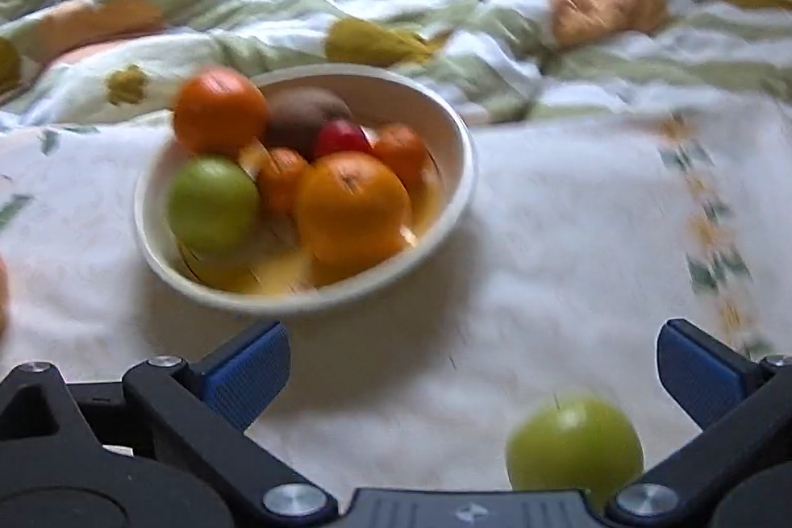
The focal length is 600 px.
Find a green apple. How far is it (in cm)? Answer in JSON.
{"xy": [211, 206], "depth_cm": 28.1}
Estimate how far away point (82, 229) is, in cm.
32.5
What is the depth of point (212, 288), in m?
0.287
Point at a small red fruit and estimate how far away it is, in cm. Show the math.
Position in the image: (337, 137)
Edge pixels: (316, 141), (365, 135)
Apparent size = sqrt((365 - 316)**2 + (141 - 135)**2) = 49 px
Physical size ~ 2.7 cm
Depth = focal length * physical size / apparent size = 600 * 2.7 / 49 = 33.1 cm
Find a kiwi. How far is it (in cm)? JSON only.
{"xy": [297, 111], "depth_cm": 33.5}
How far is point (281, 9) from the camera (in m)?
0.837
